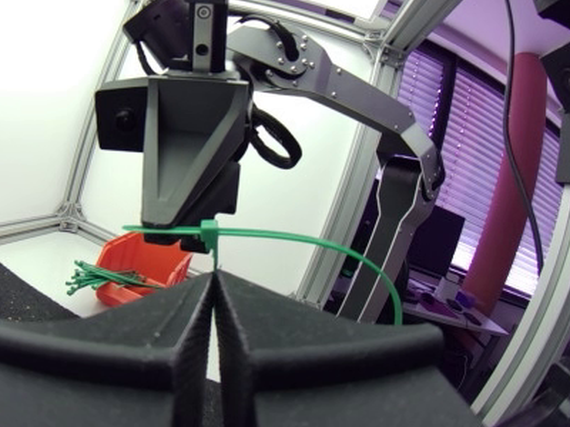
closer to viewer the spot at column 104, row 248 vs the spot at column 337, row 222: the spot at column 104, row 248
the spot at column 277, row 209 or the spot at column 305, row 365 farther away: the spot at column 277, row 209
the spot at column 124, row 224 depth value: 82.4 cm
